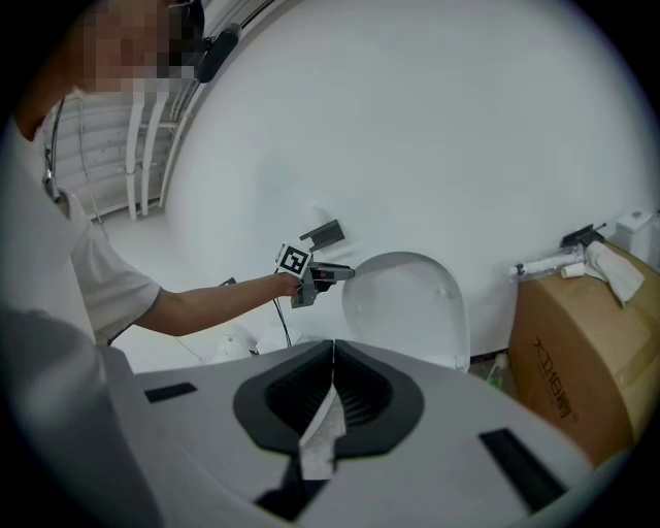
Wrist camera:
depth of the spot at column 453, row 180 (inches)	17.4
the spot at column 205, row 340 distance from viewpoint (inches)	67.2
the spot at column 388, row 187 observed depth (inches)	21.5
viewer distance to the spot at column 202, row 266 (inches)	58.0
the spot at column 400, row 211 range from camera (inches)	22.4
the spot at column 381, row 226 depth (from camera) (inches)	24.5
